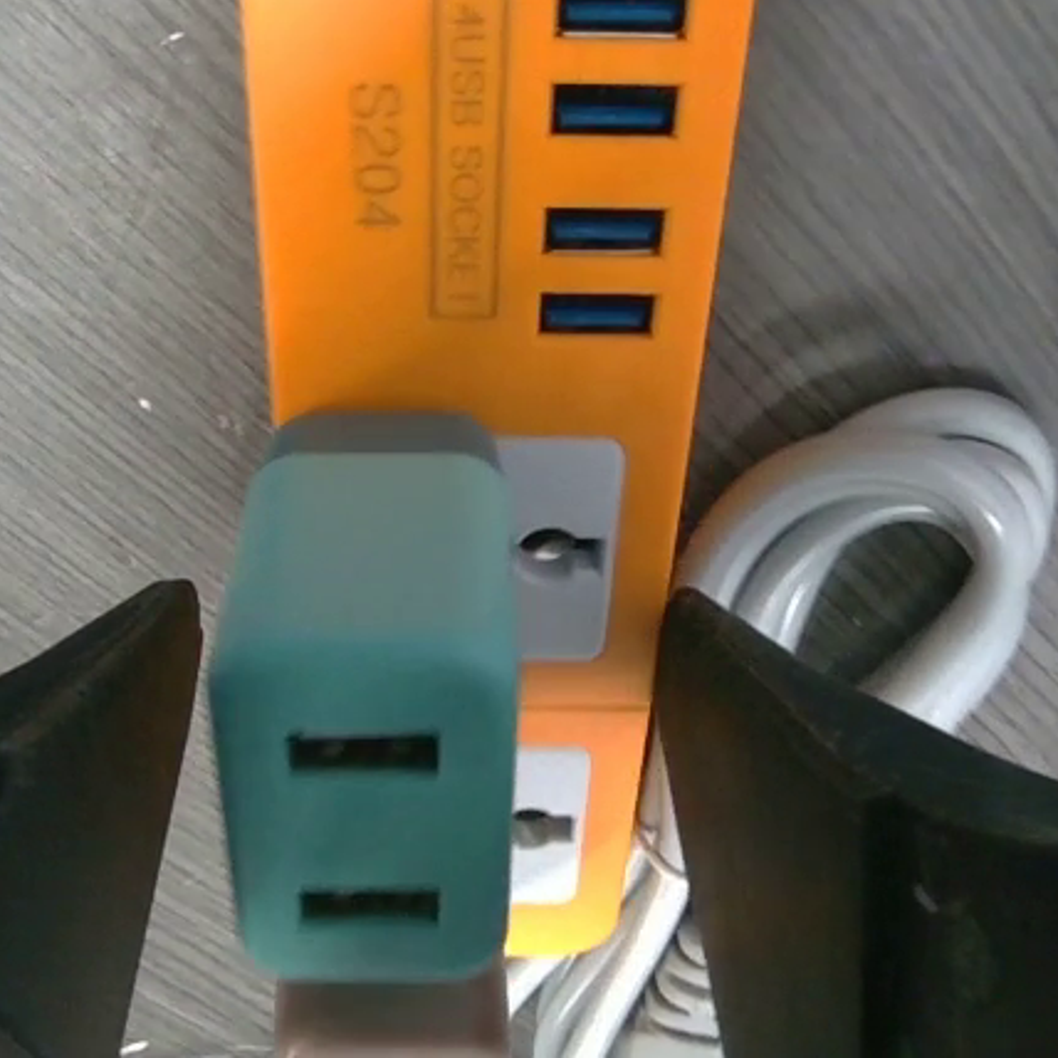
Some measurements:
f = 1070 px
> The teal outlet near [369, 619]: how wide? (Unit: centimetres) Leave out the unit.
2.7
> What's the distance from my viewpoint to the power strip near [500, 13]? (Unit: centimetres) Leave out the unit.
9.9
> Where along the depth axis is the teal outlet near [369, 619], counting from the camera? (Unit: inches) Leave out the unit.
3.7
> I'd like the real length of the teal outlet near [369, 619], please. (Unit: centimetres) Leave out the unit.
5.9
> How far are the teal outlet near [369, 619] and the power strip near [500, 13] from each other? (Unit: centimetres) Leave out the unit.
5.7
